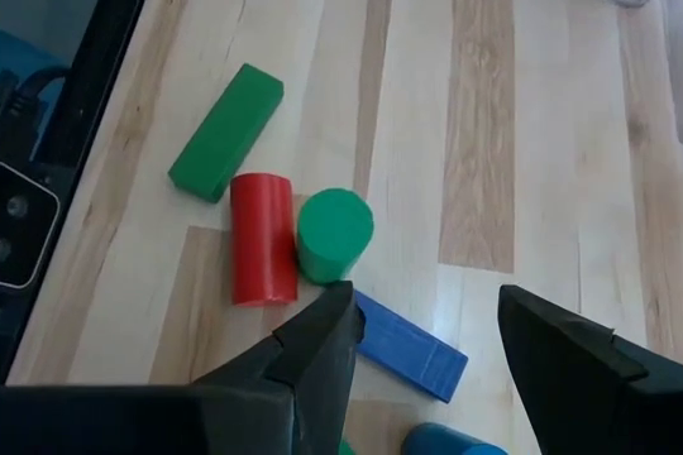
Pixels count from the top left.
Would the green bar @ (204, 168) have to shift right in the image to move horizontally toward the green cylinder @ (337, 220)?
yes
Is a leftward move in the image the correct choice for getting from the green cylinder @ (337, 220) to the green bar?
yes
